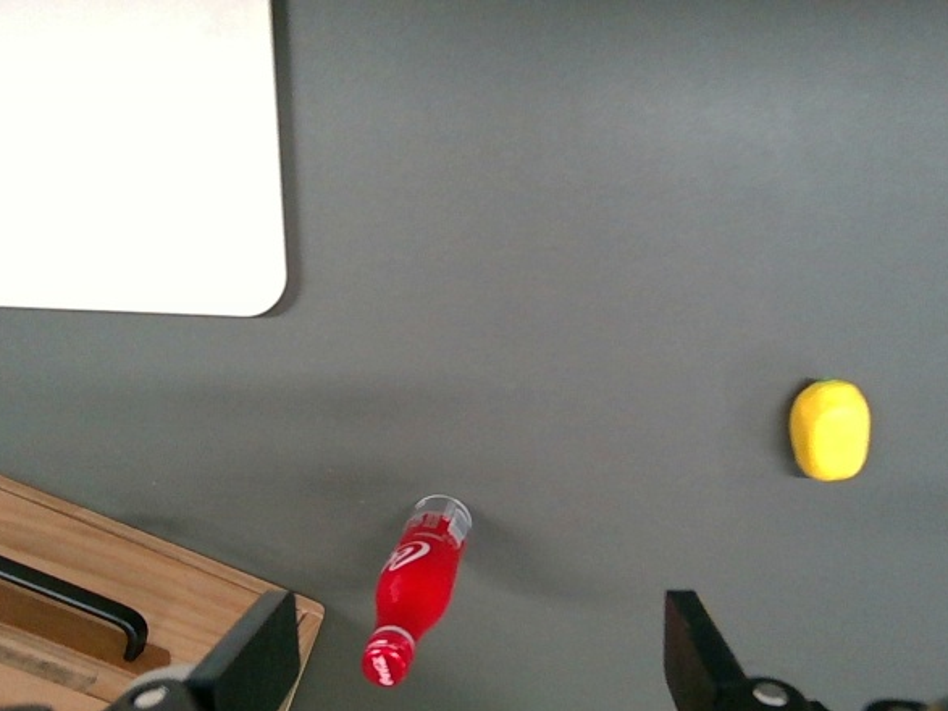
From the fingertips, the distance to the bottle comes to 27.9 cm.
